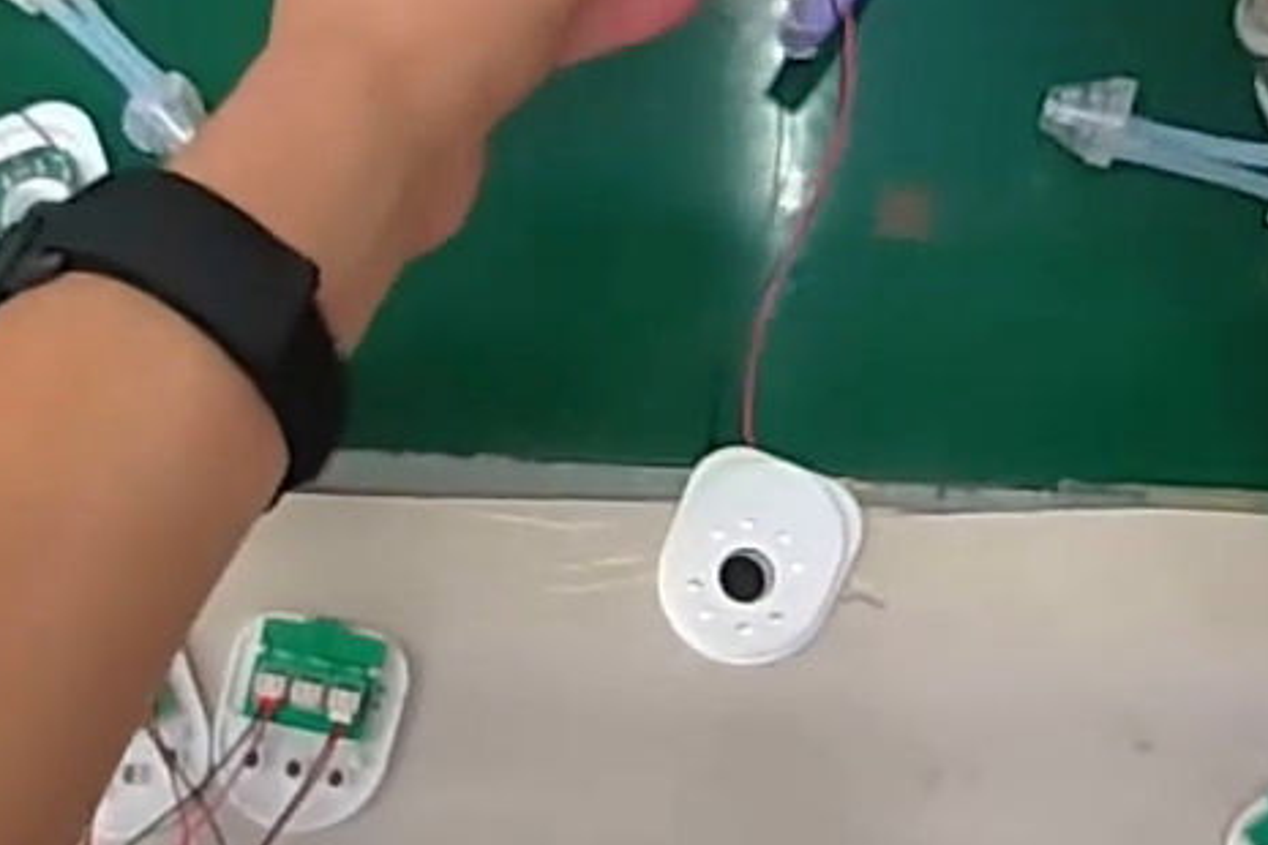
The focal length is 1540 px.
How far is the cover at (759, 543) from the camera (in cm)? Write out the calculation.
Edge pixels: (794, 462), (712, 662)
True span ≈ 5.8 cm
Span in the image = √((794 - 712)² + (662 - 462)²) = 216 px
Distance = focal length · true span / span in the image = 1540 · 5.8 / 216 = 41.4 cm
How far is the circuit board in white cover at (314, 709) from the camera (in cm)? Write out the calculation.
Edge pixels: (313, 616), (313, 831)
True span ≈ 5.8 cm
Span in the image = 831 - 616 = 215 px
Distance = focal length · true span / span in the image = 1540 · 5.8 / 215 = 41.5 cm
